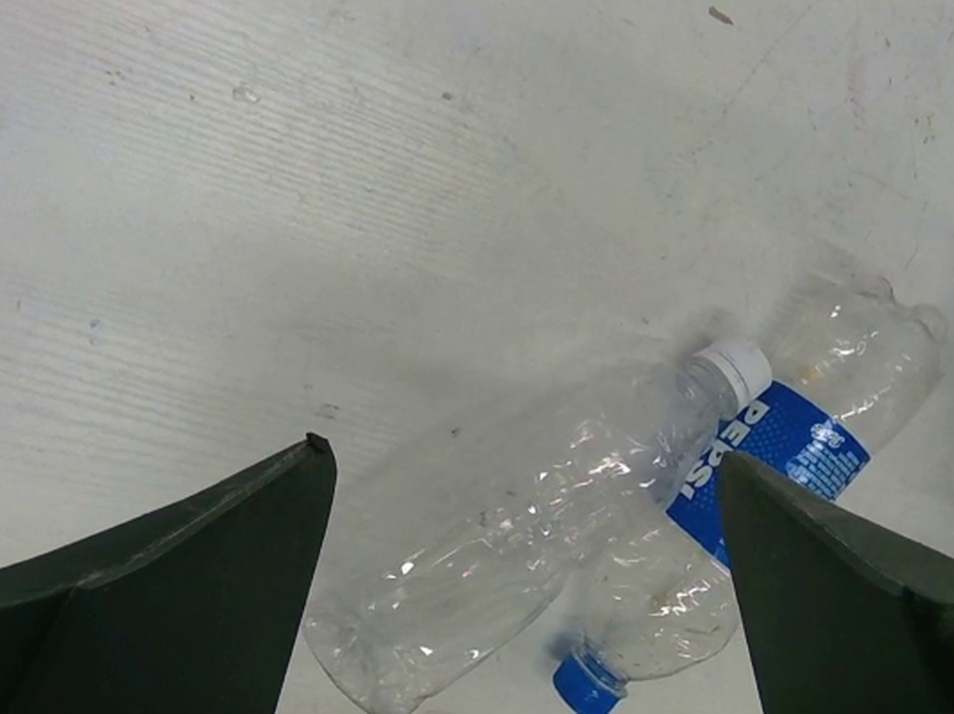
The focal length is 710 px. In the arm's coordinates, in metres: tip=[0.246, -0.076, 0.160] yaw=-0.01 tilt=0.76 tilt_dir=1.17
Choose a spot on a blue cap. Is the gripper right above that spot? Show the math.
Blue cap: at (587, 686)
Spot straight below the gripper: (413, 357)
Offset right in the picture ≈ 0.068 m
Offset up in the picture ≈ -0.144 m
Picture right, in the arm's axes = (cos(yaw), sin(yaw)) = (cos(-0.01), sin(-0.01)) = (1.000, -0.010)
Picture up, in the arm's axes = (-sin(yaw), cos(yaw)) = (0.010, 1.000)
Move = offset right × picture right + offset up × picture up = 0.068 × (1.000, -0.010) + (-0.144) × (0.010, 1.000) = (0.067, -0.145) m
New position = tip + move = (0.246, -0.076) + (0.067, -0.145) = (0.313, -0.221) m
Length of the move = √(0.067² + (-0.145)²) = 0.160 m
Lined up (within 0.02 m)? 0.160 ≥ 0.02, so no
